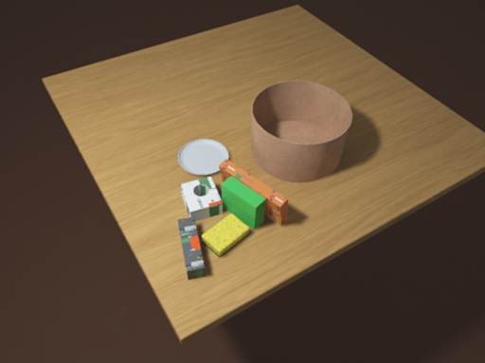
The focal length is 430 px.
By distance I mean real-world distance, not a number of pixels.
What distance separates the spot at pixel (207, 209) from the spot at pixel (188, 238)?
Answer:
9.2 centimetres
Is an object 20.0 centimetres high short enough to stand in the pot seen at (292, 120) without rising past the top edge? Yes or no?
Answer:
No
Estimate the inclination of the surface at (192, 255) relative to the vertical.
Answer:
90°
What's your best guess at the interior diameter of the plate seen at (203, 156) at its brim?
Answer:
12.7 centimetres
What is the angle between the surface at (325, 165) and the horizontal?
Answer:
87°
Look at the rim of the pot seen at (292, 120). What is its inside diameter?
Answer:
24.1 centimetres
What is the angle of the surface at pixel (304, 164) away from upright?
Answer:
1°
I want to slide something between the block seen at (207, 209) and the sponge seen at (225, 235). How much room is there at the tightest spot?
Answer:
2.5 centimetres
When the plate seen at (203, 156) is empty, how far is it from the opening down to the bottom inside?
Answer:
0.9 centimetres
